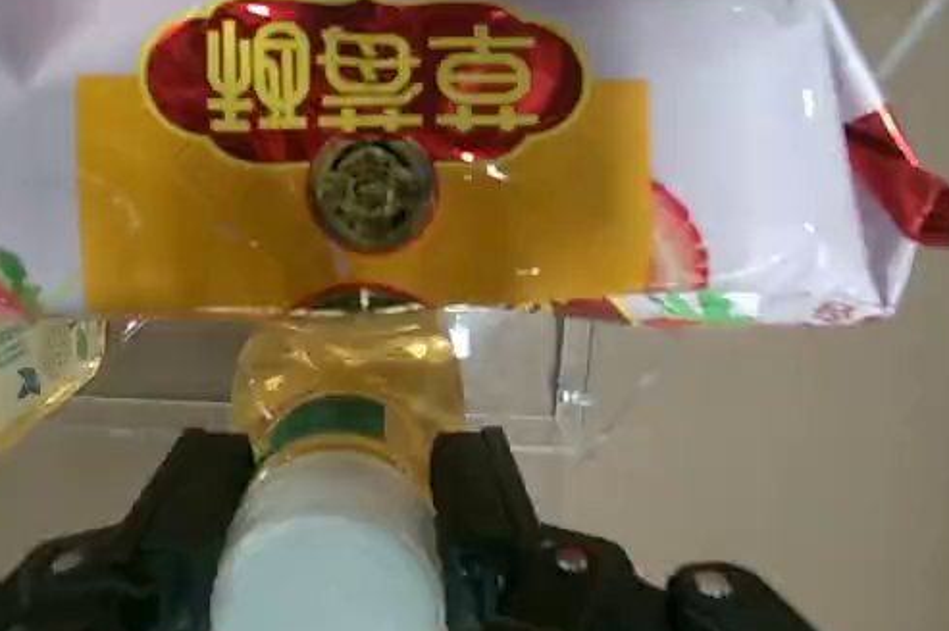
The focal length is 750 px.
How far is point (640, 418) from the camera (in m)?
0.30
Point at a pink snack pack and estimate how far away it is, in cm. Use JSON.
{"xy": [183, 133], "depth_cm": 10.4}
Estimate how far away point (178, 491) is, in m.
0.12
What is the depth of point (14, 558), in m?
0.30
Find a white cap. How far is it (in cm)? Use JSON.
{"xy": [330, 587], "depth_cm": 10.6}
